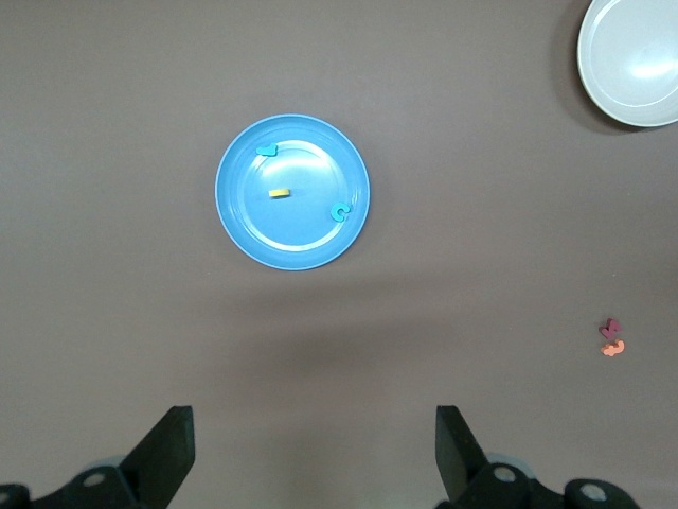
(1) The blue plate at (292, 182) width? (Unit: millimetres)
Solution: 196 mm.
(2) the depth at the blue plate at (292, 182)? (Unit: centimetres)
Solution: 53.9 cm.
